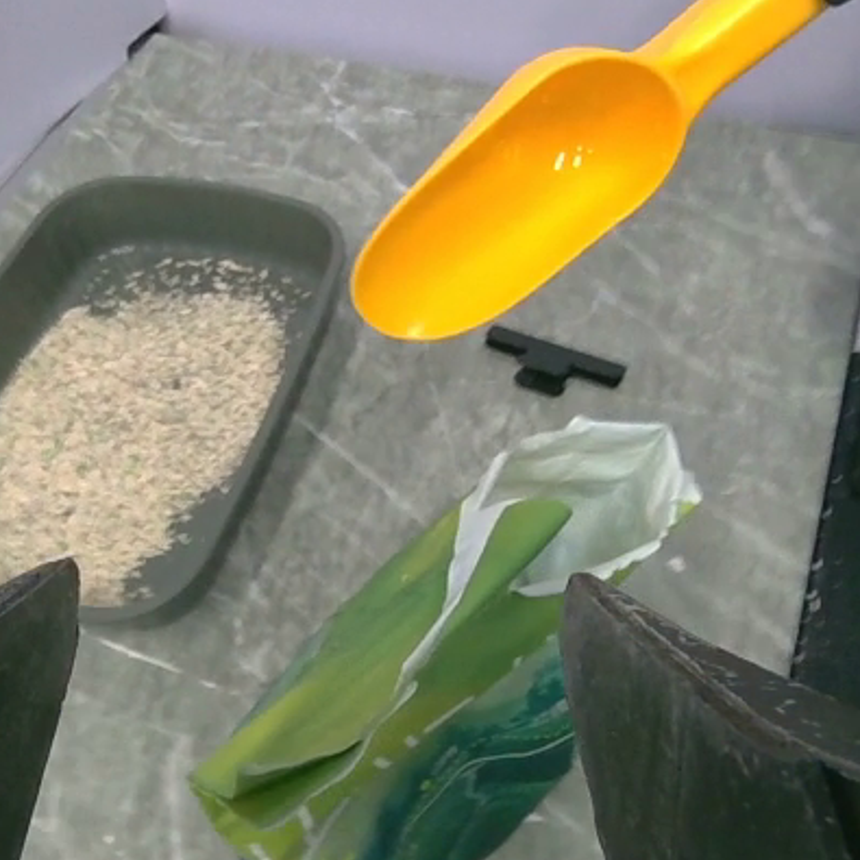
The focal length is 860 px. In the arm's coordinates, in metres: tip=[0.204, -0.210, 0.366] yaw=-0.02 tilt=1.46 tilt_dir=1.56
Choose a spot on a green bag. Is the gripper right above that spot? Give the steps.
Green bag: at (414, 732)
Where the gripper would land: (352, 701)
Error right in the picture ≈ 0.012 m
Error up in the picture ≈ 0.021 m (measured in the arm's xy plane; from this camera angle, the point appears below the landing spot)
Picture right, in the arm's axes = (cos(yaw), sin(yaw)) = (cos(-0.02), sin(-0.02)) = (1.000, -0.020)
Picture up, in the arm's axes = (-sin(yaw), cos(yaw)) = (0.020, 1.000)
Move = error right × picture right + error up × picture up = 0.012 × (1.000, -0.020) + 0.021 × (0.020, 1.000) = (0.012, 0.021) m
Goal = tip + move = (0.204, -0.210) + (0.012, 0.021) = (0.216, -0.189) m
Distance to move = √(0.012² + 0.021²) = 0.024 m
Lined up (within 0.02 m)? 0.024 ≥ 0.02, so no
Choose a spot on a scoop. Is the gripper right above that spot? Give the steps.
Scoop: at (569, 146)
Where the gripper would land: (352, 701)
Error right in the picture ≈ 0.071 m
Error up in the picture ≈ 0.181 m
Picture right, in the arm's axes = (cos(yaw), sin(yaw)) = (cos(-0.02), sin(-0.02)) = (1.000, -0.020)
Picture up, in the arm's axes = (-sin(yaw), cos(yaw)) = (0.020, 1.000)
Move = error right × picture right + error up × picture up = 0.071 × (1.000, -0.020) + 0.181 × (0.020, 1.000) = (0.075, 0.180) m
Goal = tip + move = (0.204, -0.210) + (0.075, 0.180) = (0.279, -0.030) m
Distance to move = √(0.075² + 0.180²) = 0.195 m
Lined up (within 0.02 m)? 0.195 ≥ 0.02, so no
